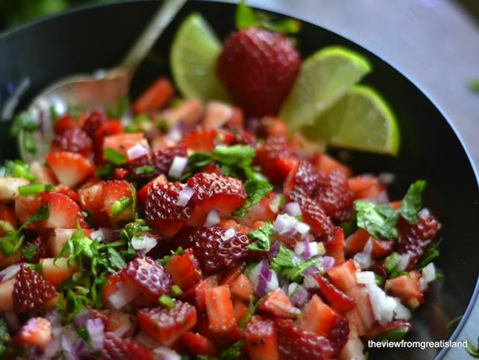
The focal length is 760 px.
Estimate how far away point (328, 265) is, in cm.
24.2
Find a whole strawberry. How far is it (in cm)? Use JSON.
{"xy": [258, 70], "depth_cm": 28.7}
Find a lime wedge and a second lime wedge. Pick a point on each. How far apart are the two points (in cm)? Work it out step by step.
Lime wedge: at (358, 123), depth ≈ 28.0 cm
Second lime wedge: at (322, 84), depth ≈ 28.6 cm
Gap in the image plane ≈ 2.0 cm
Depth gap = 28.6 − 28.0 = 0.6 cm
Distance = √(gap in the image plane² + depth gap²) = √(2.0² + 0.6²) = 2.1 cm
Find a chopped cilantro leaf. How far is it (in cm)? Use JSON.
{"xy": [412, 202], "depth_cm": 25.6}
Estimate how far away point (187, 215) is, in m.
0.236
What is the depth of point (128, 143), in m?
0.268
